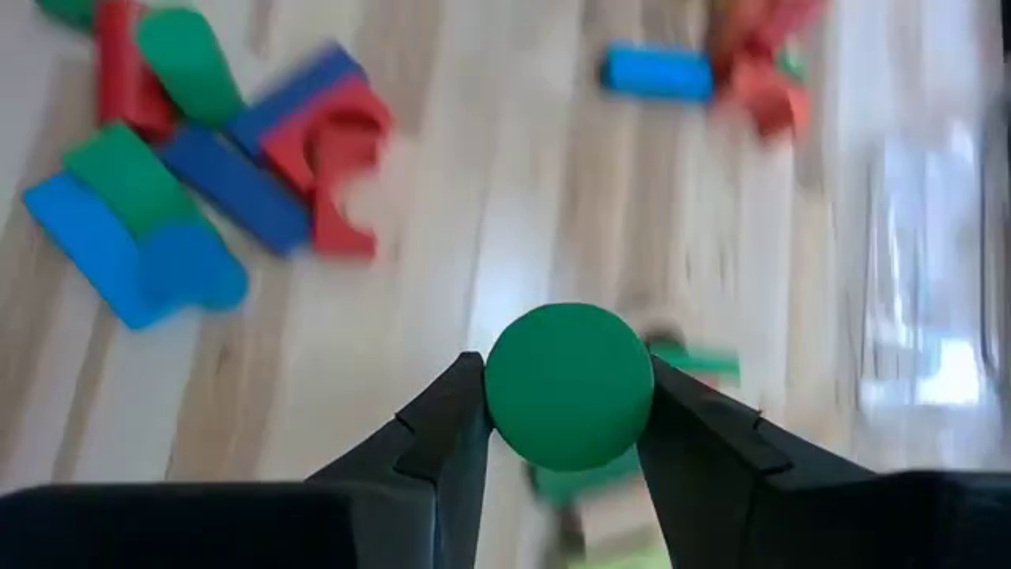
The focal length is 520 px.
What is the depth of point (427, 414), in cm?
7.6
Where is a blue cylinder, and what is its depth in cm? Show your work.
Location: (654, 71)
Edges: (655, 97), (660, 46)
Size in the image = √((660 − 655)² + (97 − 46)²) = 51 px
Real size ≈ 3.2 cm
Distance = focal length × real size ÷ size in the image = 520 × 3.2 ÷ 51 = 32.6 cm
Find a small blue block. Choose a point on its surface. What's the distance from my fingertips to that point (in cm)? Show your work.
Where the fingertips would meet: at (564, 377), depth ≈ 10.9 cm
Small blue block: at (68, 207), depth ≈ 22.8 cm
Forward = object depth − fingertip depth = 22.8 − 10.9 = 11.9 cm
Right of the fingertips ≈ -21.0 cm
Down from the fingertips ≈ -5.5 cm
Total distance = √(forward² + right² + down²) = √(11.9² + (-21.0)² + (-5.5)²) = 24.8 cm
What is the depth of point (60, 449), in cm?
22.8
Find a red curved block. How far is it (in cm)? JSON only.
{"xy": [135, 103], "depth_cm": 23.2}
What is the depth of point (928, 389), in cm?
37.7
